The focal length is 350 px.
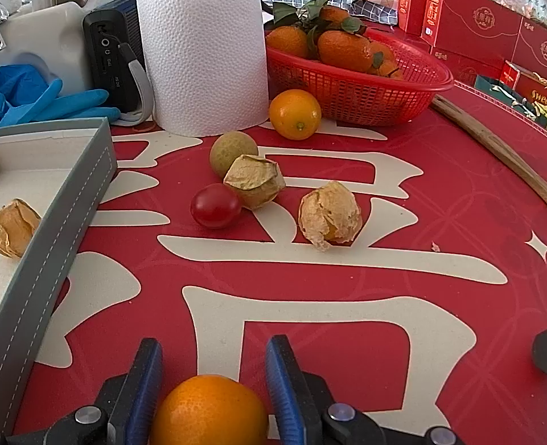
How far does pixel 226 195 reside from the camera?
16.1cm

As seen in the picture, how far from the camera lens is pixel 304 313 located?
0.140m

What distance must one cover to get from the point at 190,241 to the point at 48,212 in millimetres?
67

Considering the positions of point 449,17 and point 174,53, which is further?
point 449,17

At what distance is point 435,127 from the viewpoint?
0.915ft

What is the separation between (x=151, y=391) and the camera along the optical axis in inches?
3.46

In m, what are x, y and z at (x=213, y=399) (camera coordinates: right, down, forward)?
(-0.015, 0.047, 0.084)

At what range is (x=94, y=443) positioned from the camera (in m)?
0.060

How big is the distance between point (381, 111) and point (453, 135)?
0.090 meters

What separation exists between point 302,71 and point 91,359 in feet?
0.683

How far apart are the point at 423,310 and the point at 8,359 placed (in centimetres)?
17.2

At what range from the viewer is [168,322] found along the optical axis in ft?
0.427

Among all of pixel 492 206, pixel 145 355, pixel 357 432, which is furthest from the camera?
pixel 492 206

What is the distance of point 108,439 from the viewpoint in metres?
0.062

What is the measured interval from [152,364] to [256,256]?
75 millimetres

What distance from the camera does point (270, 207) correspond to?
0.182m

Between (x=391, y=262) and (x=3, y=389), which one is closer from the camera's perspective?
(x=3, y=389)

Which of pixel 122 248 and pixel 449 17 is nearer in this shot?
pixel 122 248

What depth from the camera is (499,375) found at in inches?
4.88

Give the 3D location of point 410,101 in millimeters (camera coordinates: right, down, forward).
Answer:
(100, -87, 226)

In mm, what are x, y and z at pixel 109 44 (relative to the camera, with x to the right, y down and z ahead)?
(-110, -132, 208)

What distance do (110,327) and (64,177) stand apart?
0.375 feet

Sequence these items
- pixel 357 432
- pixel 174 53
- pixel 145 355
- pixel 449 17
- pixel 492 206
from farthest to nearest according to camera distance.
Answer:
pixel 449 17, pixel 492 206, pixel 174 53, pixel 145 355, pixel 357 432
